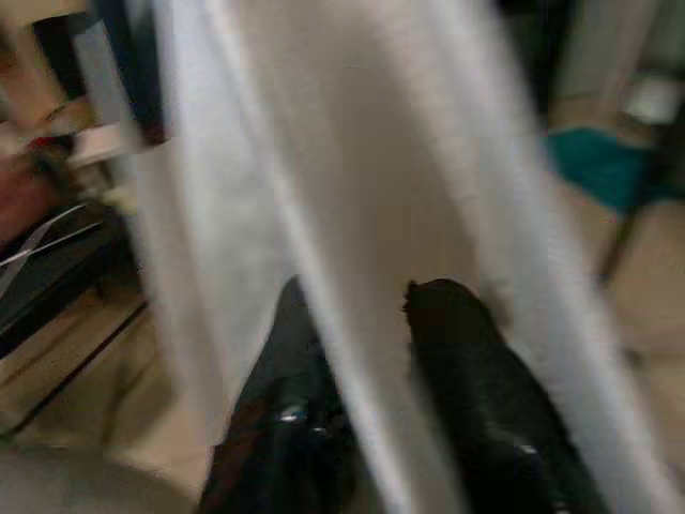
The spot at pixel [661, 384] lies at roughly 83.5 centimetres from the camera.
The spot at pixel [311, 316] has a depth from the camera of 6.8 centimetres.
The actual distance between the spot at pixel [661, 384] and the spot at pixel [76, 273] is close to 116.7 centimetres.
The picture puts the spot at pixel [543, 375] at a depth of 7.2 centimetres.
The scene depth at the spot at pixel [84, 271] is 85.6 centimetres.
